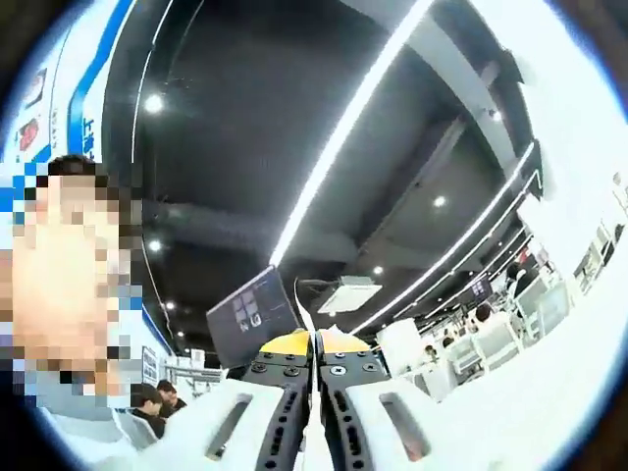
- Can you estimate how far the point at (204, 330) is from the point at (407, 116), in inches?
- My estimate is 211.7 inches.
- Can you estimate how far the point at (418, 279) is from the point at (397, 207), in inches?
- My estimate is 91.9 inches.
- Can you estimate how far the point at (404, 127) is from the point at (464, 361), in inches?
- My estimate is 141.5 inches.
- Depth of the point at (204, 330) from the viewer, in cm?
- The point at (204, 330) sits about 390.1 centimeters away.
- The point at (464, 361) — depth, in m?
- 2.243 meters, roughly.
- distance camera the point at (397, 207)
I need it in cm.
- 278.7 centimeters from the camera.
